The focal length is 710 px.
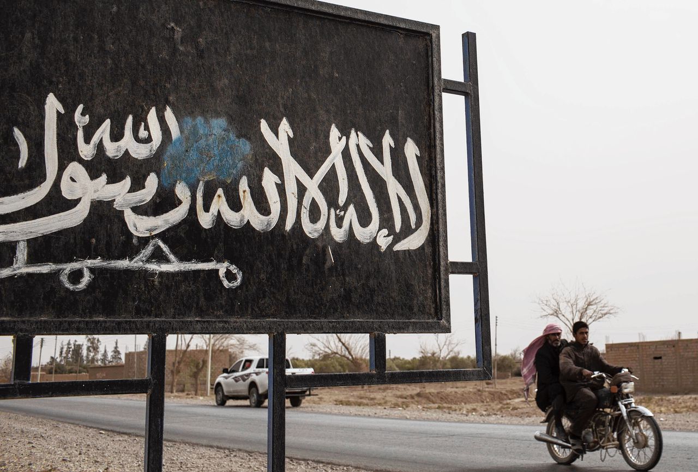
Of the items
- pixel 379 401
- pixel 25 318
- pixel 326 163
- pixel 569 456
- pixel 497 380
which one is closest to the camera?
pixel 25 318

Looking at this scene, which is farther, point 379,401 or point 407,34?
point 379,401

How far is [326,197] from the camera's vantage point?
3.93 m

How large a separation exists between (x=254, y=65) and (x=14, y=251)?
1548 mm

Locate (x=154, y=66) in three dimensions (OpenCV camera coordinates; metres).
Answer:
(-0.98, -0.85, 3.61)

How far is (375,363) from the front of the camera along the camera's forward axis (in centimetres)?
394

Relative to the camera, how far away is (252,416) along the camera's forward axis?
18.4 meters

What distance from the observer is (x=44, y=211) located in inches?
128

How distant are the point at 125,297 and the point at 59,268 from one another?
1.05ft

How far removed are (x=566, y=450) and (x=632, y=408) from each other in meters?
1.13

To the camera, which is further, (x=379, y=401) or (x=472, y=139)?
(x=379, y=401)

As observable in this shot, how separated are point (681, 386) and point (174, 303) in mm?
35718

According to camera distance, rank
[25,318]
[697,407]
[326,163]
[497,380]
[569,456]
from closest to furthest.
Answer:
[25,318], [326,163], [569,456], [697,407], [497,380]

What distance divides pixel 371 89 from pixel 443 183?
70 centimetres

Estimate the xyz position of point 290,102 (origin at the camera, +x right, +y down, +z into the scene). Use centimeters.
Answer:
(-32, -73, 392)

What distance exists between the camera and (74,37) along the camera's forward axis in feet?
11.3

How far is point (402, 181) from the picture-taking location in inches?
164

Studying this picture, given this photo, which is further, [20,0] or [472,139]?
[472,139]

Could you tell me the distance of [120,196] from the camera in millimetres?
3428

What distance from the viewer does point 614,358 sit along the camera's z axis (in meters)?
38.2

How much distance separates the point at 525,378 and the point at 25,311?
23.7 ft

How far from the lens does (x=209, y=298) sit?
11.6 ft

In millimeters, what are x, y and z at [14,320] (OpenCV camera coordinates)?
(-1461, 367, 3121)
